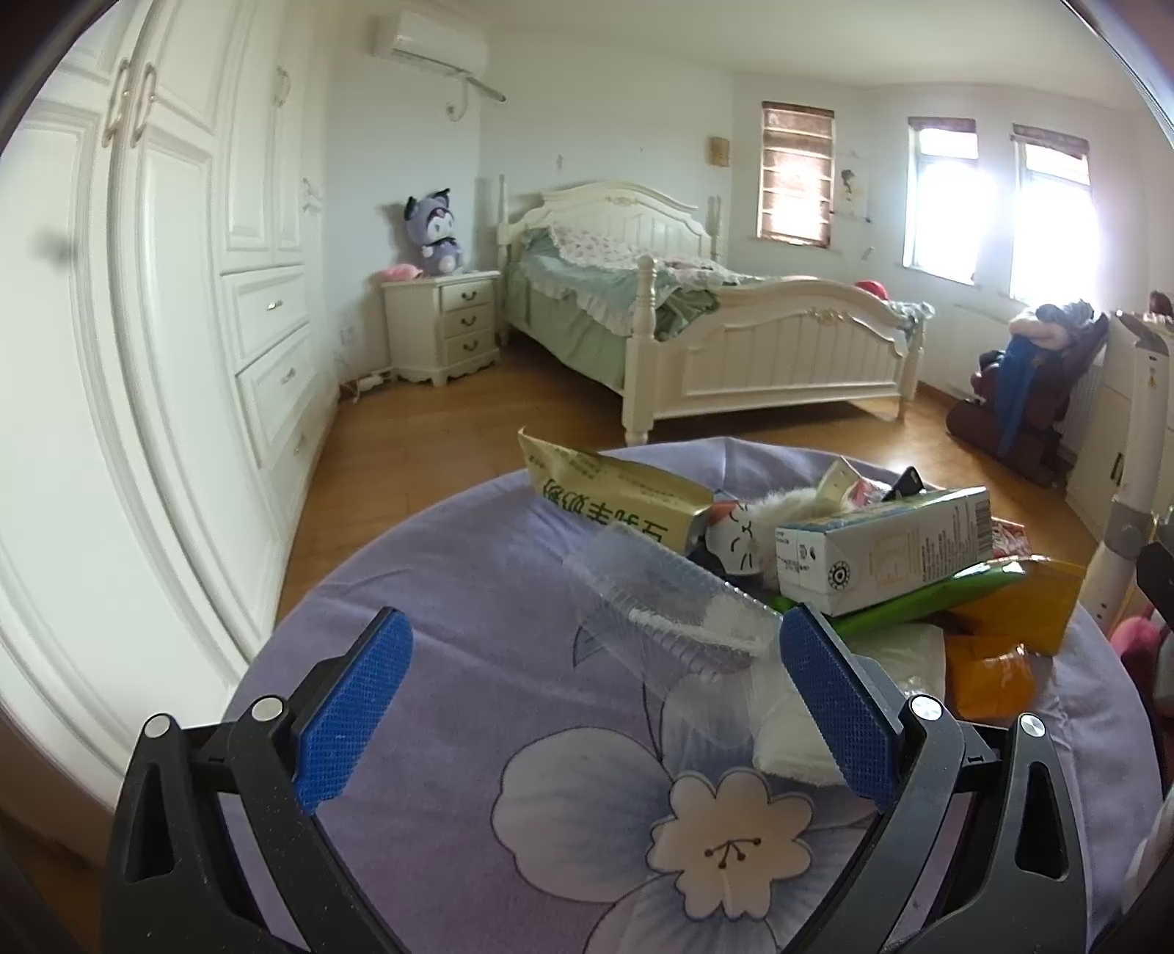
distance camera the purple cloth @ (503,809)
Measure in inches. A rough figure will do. 5
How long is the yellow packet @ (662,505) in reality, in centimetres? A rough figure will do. 12
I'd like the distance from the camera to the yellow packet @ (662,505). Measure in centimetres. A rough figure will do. 26
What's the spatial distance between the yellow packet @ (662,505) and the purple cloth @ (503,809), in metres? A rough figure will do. 0.18
